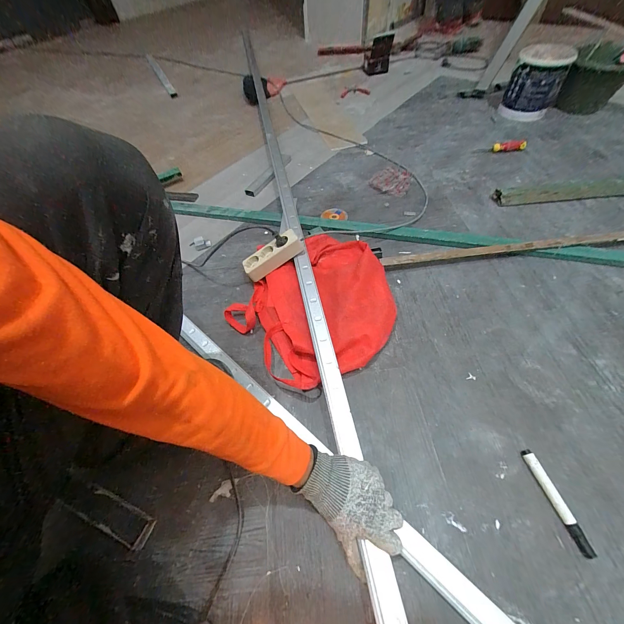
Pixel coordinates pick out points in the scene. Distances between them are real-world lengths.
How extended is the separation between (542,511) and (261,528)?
1.460 ft

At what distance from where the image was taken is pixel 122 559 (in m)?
0.419

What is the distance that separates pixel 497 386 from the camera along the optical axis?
1.788 feet

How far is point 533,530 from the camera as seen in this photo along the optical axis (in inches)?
16.53

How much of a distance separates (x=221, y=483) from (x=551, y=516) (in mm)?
533

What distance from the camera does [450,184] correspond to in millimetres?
931

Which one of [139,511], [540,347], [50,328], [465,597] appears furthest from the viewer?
[540,347]

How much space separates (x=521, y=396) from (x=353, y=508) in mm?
392

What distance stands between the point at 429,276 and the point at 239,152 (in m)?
1.080

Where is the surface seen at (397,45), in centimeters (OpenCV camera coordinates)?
(45.1, -141.1, 146.1)

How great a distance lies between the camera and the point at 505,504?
442 millimetres

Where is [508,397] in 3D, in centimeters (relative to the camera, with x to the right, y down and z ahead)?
(37.8, 16.5, 53.0)

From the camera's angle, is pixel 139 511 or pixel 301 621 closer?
pixel 301 621

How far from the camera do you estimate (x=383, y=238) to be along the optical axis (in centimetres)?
78.6

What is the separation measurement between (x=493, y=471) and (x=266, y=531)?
391 mm

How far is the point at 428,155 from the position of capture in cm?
105.3

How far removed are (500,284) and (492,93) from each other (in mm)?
1126

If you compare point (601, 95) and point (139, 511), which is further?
point (601, 95)

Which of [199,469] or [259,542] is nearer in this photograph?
[259,542]

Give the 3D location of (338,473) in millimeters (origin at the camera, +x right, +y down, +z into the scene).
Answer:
(39, 240, 408)

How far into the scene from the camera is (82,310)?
206 mm

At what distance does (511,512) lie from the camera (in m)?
0.436

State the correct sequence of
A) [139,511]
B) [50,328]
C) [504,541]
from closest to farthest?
[50,328]
[504,541]
[139,511]
